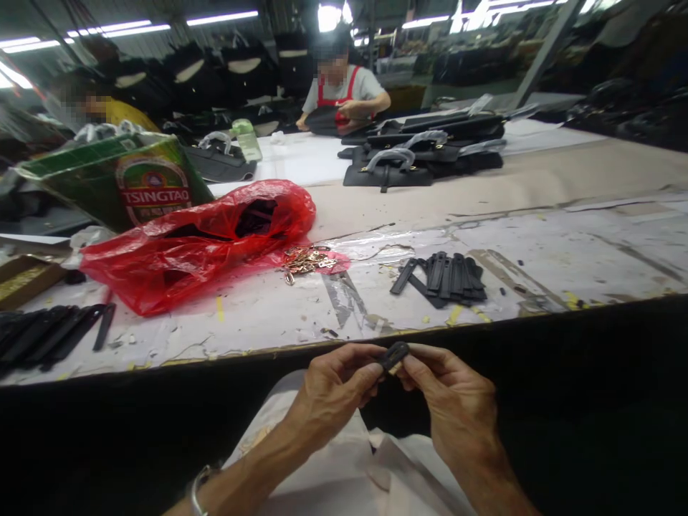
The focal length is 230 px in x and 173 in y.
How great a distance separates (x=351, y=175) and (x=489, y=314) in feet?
2.235

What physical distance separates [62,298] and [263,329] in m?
0.460

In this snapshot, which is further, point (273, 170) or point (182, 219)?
point (273, 170)

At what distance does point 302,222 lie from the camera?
0.548 metres

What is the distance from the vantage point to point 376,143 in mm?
849

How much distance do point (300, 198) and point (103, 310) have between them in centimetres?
51.7

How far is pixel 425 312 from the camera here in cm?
41.0

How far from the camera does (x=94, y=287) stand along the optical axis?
1.414 feet

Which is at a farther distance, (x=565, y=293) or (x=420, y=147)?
(x=420, y=147)

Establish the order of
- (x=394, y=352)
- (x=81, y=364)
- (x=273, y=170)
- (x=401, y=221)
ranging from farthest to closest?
(x=273, y=170) > (x=401, y=221) > (x=81, y=364) > (x=394, y=352)

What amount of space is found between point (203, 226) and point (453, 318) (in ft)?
1.663

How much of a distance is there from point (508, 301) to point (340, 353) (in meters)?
0.331

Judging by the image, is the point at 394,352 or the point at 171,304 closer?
the point at 394,352

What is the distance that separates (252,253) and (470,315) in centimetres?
43.4

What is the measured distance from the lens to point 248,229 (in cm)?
57.9

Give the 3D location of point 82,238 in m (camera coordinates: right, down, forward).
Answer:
(-0.727, -0.075, 0.525)

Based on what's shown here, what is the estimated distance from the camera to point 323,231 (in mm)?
600

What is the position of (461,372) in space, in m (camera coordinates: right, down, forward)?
(0.114, 0.152, 0.248)

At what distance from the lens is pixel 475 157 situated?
815 mm

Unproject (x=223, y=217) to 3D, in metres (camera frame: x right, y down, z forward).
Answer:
(-0.245, -0.109, 0.426)

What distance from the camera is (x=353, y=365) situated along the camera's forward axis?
0.892 feet

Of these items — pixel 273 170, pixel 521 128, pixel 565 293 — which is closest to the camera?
pixel 565 293

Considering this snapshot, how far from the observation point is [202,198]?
2.017 feet
